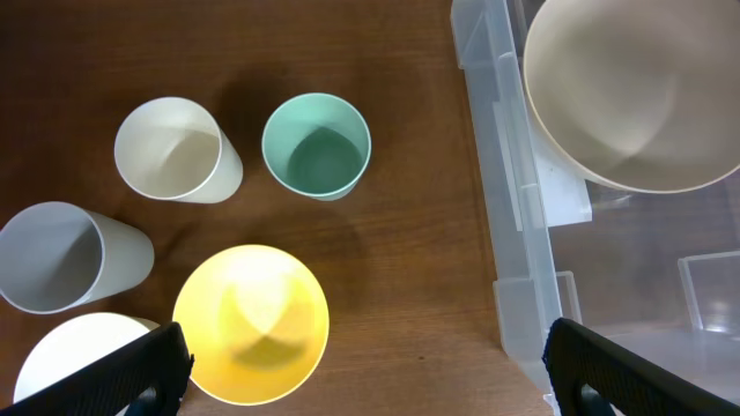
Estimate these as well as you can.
**how much distance between gripper fingers and the mint cup seen at (317, 146)
Answer in millimetres. A rough figure will do. Tell me briefly.**
About 276 mm from the mint cup seen at (317, 146).

**how much distance between gripper fingers and the container seen at (630, 272)
Answer in millimetres. A rough figure will do. Tell me briefly.**
About 341 mm from the container seen at (630, 272).

**how much distance between gripper fingers and the white cup seen at (178, 162)
Answer in millimetres. A rough figure will do. Tell me briefly.**
About 301 mm from the white cup seen at (178, 162).

**how much distance between gripper fingers and the yellow bowl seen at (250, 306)
Answer in millimetres. A rough figure will do. Tell me briefly.**
About 264 mm from the yellow bowl.

